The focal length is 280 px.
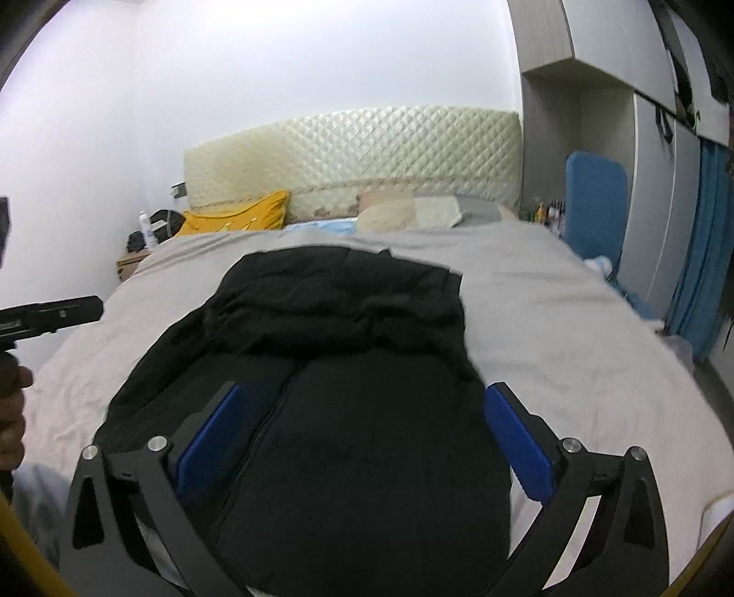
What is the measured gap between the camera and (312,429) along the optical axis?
308 millimetres

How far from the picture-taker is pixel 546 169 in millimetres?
1141

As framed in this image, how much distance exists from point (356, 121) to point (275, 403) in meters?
1.268

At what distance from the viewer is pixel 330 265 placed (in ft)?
1.551

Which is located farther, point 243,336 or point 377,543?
point 243,336

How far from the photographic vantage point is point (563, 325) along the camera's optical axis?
1.591 ft

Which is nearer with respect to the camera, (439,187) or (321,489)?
(321,489)

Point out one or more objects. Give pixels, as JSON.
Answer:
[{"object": "blue curtain", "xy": [702, 257]}]

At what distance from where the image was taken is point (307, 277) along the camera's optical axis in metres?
0.463

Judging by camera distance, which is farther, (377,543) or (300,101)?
(300,101)

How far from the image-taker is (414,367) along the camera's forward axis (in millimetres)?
388

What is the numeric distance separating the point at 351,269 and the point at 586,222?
99.7 centimetres

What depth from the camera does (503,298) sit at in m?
0.585

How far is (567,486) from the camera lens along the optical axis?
0.157ft

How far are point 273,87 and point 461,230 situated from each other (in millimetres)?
1227

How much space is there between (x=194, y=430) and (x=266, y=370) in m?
0.353

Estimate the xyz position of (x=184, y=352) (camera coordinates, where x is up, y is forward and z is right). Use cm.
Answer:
(-8.3, 41.5, -31.2)

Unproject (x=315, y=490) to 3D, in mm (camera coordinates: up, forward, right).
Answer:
(-189, 242, -50)
